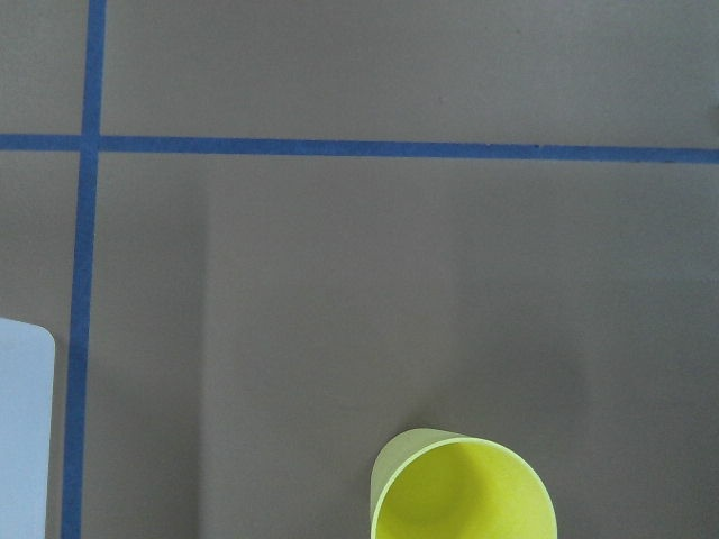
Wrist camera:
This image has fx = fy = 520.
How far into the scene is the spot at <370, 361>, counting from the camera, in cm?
I'd say 29.5 centimetres.
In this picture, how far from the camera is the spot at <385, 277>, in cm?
I'd estimate 30.2 centimetres.
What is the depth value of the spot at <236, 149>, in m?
About 0.301 metres.
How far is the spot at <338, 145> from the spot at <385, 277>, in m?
About 0.083 metres.
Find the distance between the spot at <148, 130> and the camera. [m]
I'd estimate 0.297 metres.
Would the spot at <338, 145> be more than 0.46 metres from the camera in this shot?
no
